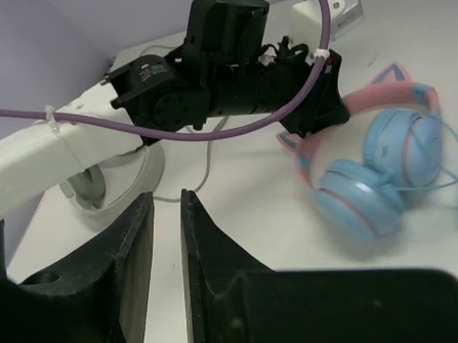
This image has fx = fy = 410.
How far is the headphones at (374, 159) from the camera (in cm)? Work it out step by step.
Real size: about 14.5 cm
Endpoints: (313, 198), (439, 119)
Size in pixels = sqrt((439 - 313)^2 + (198 - 119)^2) = 149 px
Distance = focal length * real size / size in pixels = 410 * 14.5 / 149 = 39.9 cm
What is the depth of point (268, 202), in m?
0.52
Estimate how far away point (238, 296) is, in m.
0.03
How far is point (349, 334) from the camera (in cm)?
3.0
